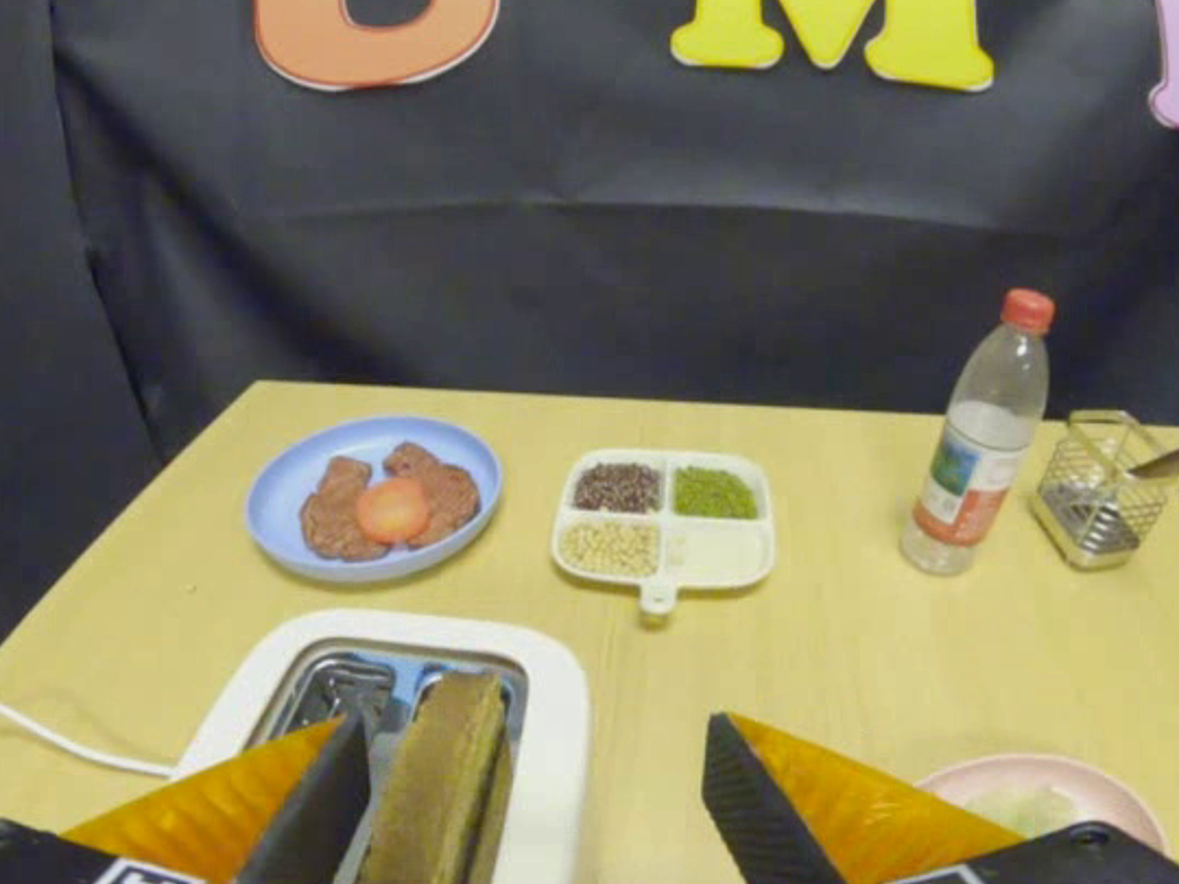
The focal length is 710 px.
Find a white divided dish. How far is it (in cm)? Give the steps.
Position in the image: (715, 553)
Edges: (555, 528), (774, 536)
Span in the image = sqrt((774 - 555)^2 + (536 - 528)^2) = 219 px
Actual span: about 16.0 cm
Distance = focal length * actual span / span in the image = 710 * 16.0 / 219 = 51.9 cm
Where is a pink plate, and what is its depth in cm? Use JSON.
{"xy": [1007, 771], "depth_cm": 27.0}
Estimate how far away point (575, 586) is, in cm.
46.6
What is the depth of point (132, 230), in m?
0.687
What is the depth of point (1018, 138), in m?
0.609
